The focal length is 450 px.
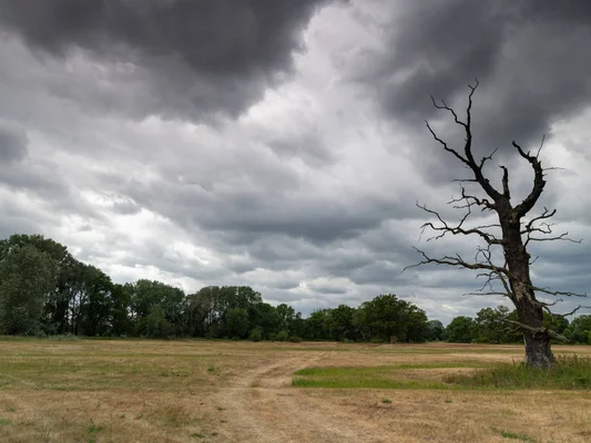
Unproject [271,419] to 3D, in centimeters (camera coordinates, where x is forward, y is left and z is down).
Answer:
(1323, 71, 581)

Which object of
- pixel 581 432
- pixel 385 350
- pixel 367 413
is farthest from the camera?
pixel 385 350

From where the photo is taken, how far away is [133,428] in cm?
1157

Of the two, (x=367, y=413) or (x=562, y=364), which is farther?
(x=562, y=364)

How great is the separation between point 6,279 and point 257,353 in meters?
47.7

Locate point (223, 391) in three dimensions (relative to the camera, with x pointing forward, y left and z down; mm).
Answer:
(19355, 3091, 7303)

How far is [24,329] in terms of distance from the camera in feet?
233

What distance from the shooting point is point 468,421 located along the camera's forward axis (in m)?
12.2

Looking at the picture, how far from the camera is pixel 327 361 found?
39.9m

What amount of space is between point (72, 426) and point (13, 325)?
70443mm

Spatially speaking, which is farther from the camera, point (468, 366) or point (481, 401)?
point (468, 366)

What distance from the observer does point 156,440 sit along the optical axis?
10.5 metres

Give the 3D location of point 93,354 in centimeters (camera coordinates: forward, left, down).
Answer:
(3817, 1707, 1131)

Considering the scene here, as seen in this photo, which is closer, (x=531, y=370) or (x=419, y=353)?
(x=531, y=370)

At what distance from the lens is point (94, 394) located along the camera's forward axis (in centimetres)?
1663

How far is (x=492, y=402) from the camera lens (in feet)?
50.2

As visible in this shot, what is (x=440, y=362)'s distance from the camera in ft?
125

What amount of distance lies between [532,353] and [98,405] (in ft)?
66.7

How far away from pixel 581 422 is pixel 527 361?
12.5 metres

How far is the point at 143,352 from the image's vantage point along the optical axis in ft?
144

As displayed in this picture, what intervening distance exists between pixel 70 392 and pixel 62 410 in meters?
4.16

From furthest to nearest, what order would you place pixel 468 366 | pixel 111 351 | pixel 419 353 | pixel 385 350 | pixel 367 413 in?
1. pixel 385 350
2. pixel 419 353
3. pixel 111 351
4. pixel 468 366
5. pixel 367 413

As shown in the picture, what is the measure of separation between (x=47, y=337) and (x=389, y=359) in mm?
57391
